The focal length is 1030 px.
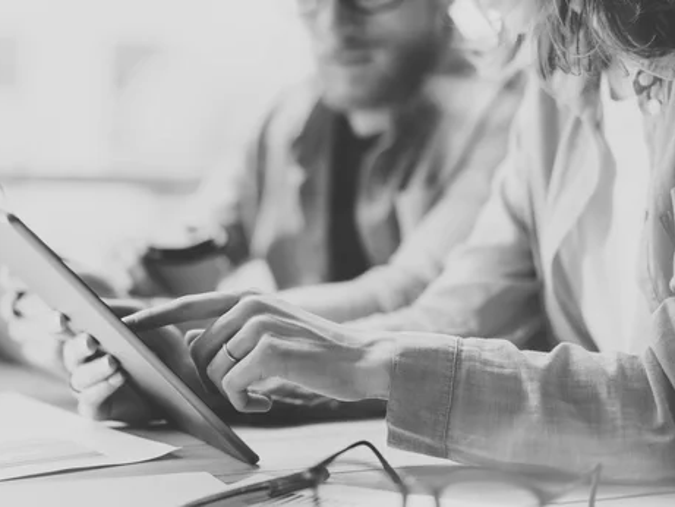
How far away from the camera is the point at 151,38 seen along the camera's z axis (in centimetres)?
222

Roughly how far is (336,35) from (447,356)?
133 cm

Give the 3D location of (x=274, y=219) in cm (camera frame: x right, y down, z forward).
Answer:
(-13, -7, 204)

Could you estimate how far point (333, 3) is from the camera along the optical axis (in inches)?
79.8

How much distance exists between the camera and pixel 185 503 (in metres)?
0.74

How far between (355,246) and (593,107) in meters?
0.87

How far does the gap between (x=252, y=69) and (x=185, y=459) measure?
1478mm

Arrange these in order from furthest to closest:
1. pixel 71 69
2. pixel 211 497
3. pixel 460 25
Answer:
pixel 71 69
pixel 460 25
pixel 211 497

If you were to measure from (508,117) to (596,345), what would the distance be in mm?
649

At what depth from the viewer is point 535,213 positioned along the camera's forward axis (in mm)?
1321

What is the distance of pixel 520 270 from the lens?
134 centimetres

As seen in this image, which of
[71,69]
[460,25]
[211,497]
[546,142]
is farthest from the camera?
[71,69]

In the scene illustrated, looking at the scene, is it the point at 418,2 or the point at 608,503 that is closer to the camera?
the point at 608,503

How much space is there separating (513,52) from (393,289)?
1.24ft

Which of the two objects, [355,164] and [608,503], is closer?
[608,503]

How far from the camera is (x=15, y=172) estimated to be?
211 cm

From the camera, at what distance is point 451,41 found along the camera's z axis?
2023 mm

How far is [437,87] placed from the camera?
201 centimetres

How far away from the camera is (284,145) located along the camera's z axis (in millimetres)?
2081

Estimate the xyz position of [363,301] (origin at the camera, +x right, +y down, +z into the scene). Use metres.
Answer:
(0.04, 0.07, 1.43)

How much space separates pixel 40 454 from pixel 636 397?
1.61 feet

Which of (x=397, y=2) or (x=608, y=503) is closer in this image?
(x=608, y=503)

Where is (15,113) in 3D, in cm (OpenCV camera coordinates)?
(-66, -29, 209)
